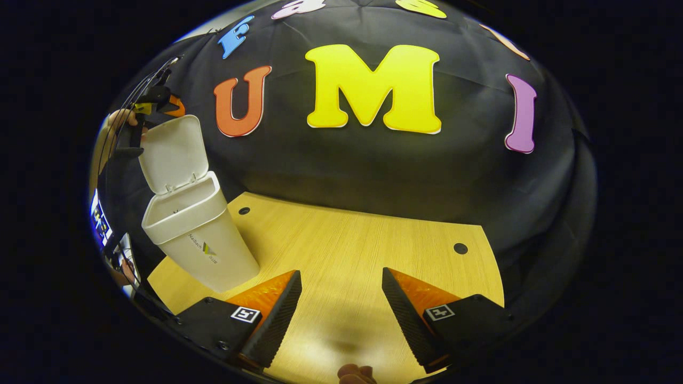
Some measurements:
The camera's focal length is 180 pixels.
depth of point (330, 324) About 0.27 m
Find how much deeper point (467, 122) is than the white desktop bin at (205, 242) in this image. About 0.07 m
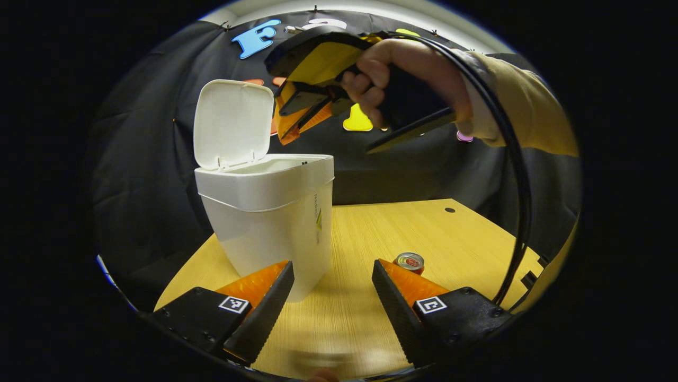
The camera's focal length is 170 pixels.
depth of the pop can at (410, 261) About 0.24 m
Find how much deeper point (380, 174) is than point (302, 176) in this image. About 0.42 m
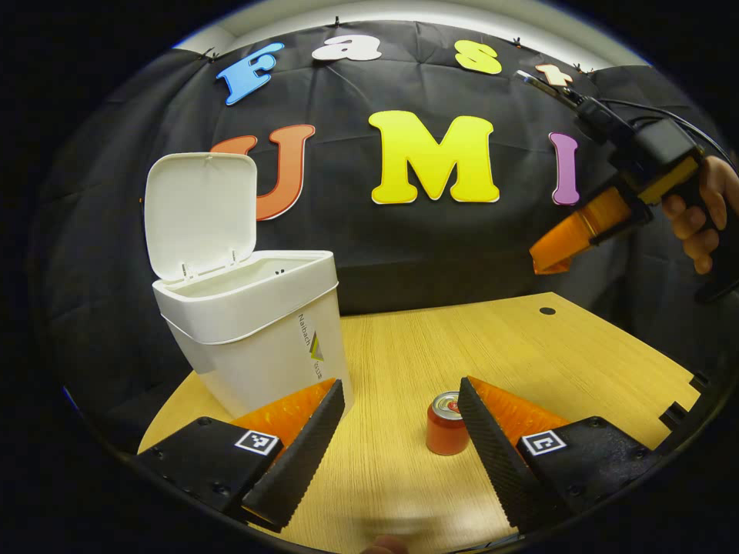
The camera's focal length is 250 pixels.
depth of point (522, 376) About 0.35 m
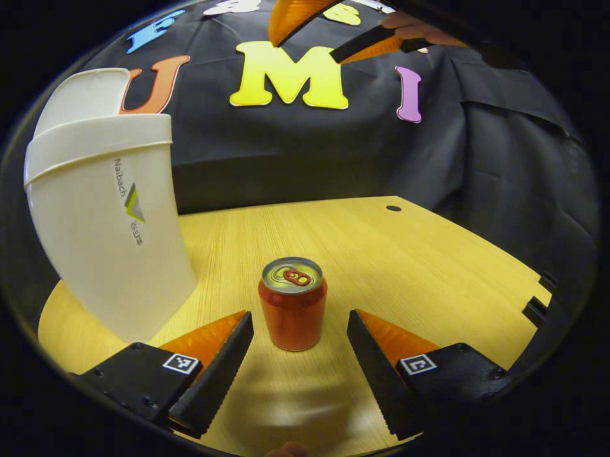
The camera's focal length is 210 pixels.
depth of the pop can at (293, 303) About 0.14 m
